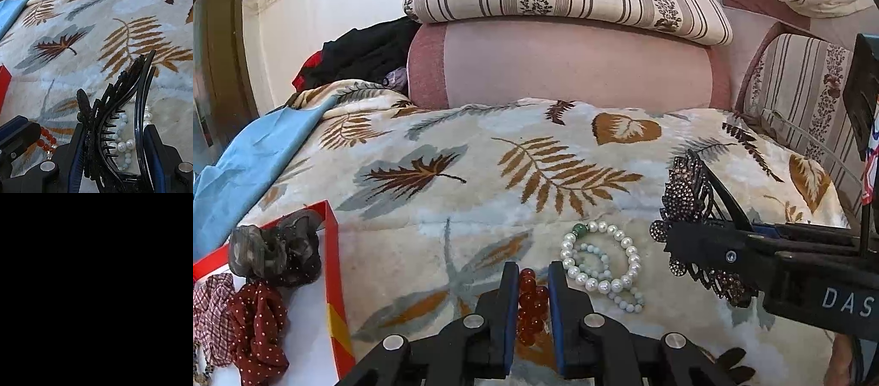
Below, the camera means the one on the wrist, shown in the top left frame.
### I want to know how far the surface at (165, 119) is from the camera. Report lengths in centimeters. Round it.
about 19 cm

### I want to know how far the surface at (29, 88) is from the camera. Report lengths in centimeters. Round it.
about 31 cm

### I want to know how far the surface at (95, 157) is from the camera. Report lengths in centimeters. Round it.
about 10 cm

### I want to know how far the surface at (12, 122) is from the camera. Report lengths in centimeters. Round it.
about 17 cm

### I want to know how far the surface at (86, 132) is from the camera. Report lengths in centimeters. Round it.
about 10 cm

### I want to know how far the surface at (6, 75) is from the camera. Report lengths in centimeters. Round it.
about 34 cm

